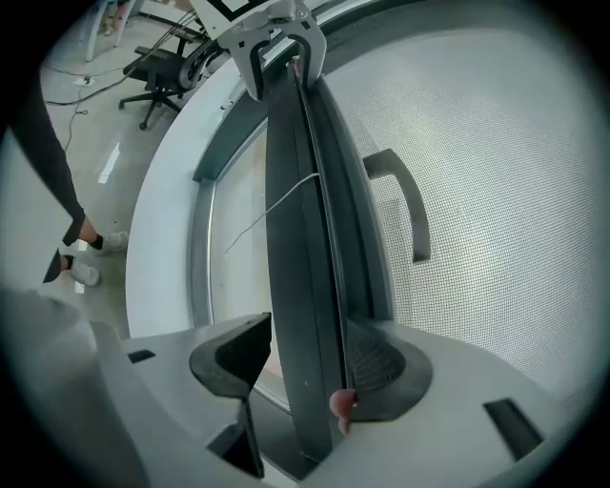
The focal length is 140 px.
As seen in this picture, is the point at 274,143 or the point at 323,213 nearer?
the point at 323,213

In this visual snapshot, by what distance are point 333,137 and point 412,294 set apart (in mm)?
188

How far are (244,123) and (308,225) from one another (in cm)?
56.2

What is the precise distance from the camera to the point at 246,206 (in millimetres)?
458

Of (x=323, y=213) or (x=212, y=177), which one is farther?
(x=212, y=177)

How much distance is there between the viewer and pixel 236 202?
505 millimetres

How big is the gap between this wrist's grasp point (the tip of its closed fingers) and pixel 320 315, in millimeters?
23

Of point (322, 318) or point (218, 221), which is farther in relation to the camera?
point (218, 221)

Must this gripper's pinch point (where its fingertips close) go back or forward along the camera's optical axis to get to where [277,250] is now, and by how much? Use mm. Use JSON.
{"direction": "forward", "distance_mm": 48}

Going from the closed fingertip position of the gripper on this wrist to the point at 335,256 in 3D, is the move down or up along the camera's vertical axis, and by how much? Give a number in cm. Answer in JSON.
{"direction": "up", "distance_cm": 4.3}

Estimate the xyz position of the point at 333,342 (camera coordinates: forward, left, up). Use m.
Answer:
(0.108, -0.022, -0.083)

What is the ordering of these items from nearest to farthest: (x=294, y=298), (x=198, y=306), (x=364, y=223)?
(x=364, y=223)
(x=294, y=298)
(x=198, y=306)

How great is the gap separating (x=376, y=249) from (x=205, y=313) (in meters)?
0.736

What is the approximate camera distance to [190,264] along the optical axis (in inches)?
22.22

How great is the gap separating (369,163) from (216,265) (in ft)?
2.186

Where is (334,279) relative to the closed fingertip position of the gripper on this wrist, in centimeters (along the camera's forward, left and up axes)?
(0.9, -2.9, 2.5)

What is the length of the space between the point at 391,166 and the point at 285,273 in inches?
6.11

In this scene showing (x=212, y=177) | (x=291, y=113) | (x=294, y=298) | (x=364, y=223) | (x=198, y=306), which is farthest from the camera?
(x=212, y=177)

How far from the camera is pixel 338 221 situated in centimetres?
12.0

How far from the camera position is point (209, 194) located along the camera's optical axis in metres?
0.653

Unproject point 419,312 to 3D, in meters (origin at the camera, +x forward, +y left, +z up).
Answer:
(0.121, -0.119, -0.071)

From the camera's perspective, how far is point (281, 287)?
0.147m

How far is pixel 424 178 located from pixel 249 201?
1.519ft

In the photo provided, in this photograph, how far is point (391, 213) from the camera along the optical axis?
0.504 feet

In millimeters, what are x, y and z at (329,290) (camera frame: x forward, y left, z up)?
(115, -18, -37)

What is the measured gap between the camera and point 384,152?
12.9cm

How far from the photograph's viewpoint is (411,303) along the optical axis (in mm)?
129
